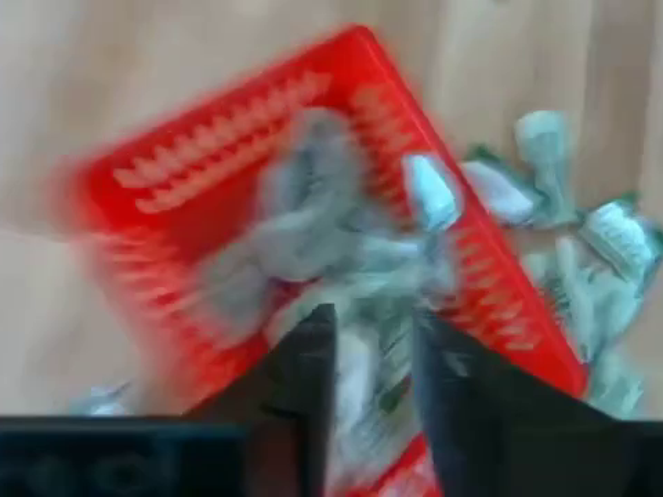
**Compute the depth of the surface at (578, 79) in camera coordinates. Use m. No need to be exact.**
Roughly 0.24 meters from the viewpoint.

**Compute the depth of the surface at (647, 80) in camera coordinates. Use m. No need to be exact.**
Roughly 0.25 meters from the viewpoint.

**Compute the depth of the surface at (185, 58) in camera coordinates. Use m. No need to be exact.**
Roughly 0.19 meters from the viewpoint.

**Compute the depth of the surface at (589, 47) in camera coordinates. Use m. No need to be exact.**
Roughly 0.24 meters from the viewpoint.

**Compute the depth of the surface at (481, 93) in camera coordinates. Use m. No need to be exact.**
Roughly 0.22 meters from the viewpoint.

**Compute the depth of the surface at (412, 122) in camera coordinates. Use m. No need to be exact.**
Roughly 0.15 meters from the viewpoint.

